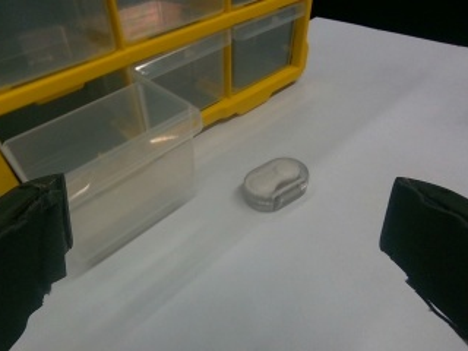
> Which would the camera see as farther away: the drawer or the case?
case
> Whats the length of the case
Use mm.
66
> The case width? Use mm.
43
